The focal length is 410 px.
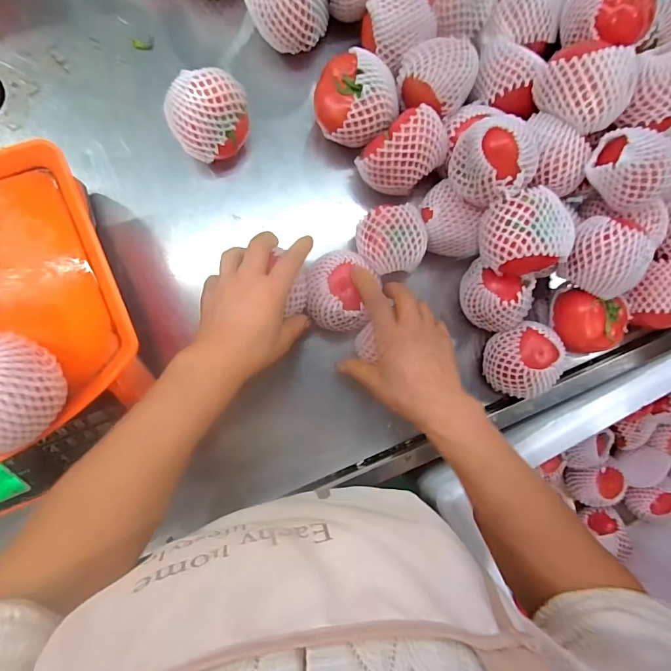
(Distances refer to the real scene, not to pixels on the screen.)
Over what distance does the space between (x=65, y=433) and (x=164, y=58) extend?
1.362 feet

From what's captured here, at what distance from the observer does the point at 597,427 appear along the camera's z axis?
47.0 cm

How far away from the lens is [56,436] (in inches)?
14.60

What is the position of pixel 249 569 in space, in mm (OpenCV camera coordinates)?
(-46, 125, 216)

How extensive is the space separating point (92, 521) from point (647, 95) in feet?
1.991

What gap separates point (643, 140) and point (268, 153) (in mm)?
377

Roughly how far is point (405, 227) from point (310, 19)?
238 millimetres

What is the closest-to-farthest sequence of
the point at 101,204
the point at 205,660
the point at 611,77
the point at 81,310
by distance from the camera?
the point at 205,660 < the point at 81,310 < the point at 611,77 < the point at 101,204

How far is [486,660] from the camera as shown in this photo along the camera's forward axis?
183mm

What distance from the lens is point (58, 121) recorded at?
439 millimetres

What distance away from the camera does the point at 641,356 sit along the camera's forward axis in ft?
1.601

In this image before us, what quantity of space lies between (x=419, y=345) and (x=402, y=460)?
0.487ft

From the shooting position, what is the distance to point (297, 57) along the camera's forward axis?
1.521ft

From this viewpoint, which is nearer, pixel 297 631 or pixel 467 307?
pixel 297 631

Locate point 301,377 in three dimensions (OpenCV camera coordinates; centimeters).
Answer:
(-4.1, 5.1, 48.8)

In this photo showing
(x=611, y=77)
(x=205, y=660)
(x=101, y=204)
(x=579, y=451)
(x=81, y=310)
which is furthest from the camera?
(x=579, y=451)

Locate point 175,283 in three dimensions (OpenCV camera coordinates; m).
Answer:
(-0.179, -0.058, 0.453)

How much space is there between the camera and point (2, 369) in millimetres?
266

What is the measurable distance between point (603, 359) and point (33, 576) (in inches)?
22.88

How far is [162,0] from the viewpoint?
1.507 feet

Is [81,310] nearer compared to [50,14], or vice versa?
[81,310]

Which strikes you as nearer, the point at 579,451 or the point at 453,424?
the point at 453,424

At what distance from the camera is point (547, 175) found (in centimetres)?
41.1
